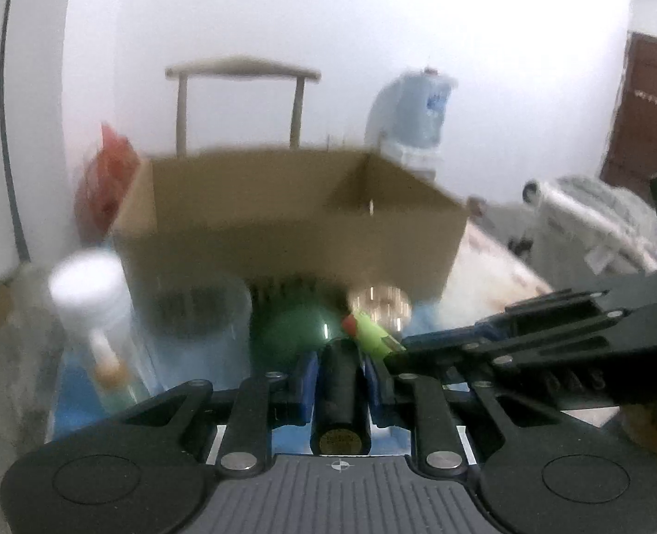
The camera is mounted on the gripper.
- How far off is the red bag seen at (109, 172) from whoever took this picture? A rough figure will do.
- 39 in
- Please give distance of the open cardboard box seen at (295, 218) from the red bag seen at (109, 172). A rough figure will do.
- 43 in
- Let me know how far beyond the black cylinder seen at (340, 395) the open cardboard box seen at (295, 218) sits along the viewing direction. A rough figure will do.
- 6 in
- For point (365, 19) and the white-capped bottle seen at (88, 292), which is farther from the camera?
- Point (365, 19)
